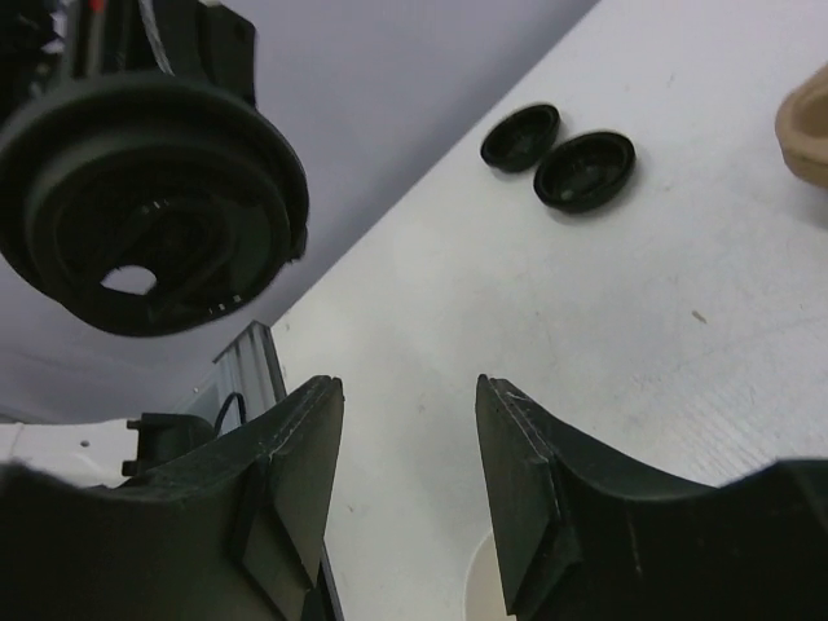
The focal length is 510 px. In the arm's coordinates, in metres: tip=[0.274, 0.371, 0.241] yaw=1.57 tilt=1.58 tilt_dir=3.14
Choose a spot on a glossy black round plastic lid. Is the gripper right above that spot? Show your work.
Glossy black round plastic lid: pixel (578, 177)
Going straight down, the gripper lands at: (633, 553)
Error right in the picture ≈ 0.042 m (as if seen from straight overhead; perspective puts the point's pixel left of the landing spot)
Error up in the picture ≈ 0.321 m
Picture right, in the arm's axes = (cos(yaw), sin(yaw)) = (cos(1.57), sin(1.57)) = (0.001, 1.000)
Picture up, in the arm's axes = (-sin(yaw), cos(yaw)) = (-1.000, 0.001)
Move = error right × picture right + error up × picture up = 0.042 × (0.001, 1.000) + 0.321 × (-1.000, 0.001) = (-0.321, 0.042) m
New position = tip + move = (0.274, 0.371) + (-0.321, 0.042) = (-0.047, 0.413) m
Length of the move = √((-0.321)² + 0.042²) = 0.324 m
Lined up (within 0.02 m)? 0.324 ≥ 0.02, so no
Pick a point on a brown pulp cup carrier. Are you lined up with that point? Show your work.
Brown pulp cup carrier: pixel (804, 113)
Going straight down, the gripper lands at: (633, 553)
Error right in the picture ≈ 0.180 m
Error up in the picture ≈ 0.202 m
Picture right, in the arm's axes = (cos(yaw), sin(yaw)) = (cos(1.57), sin(1.57)) = (0.001, 1.000)
Picture up, in the arm's axes = (-sin(yaw), cos(yaw)) = (-1.000, 0.001)
Move = error right × picture right + error up × picture up = 0.180 × (0.001, 1.000) + 0.202 × (-1.000, 0.001) = (-0.202, 0.180) m
New position = tip + move = (0.274, 0.371) + (-0.202, 0.180) = (0.072, 0.551) m
Length of the move = √((-0.202)² + 0.180²) = 0.271 m
Lined up (within 0.02 m)? 0.271 ≥ 0.02, so no
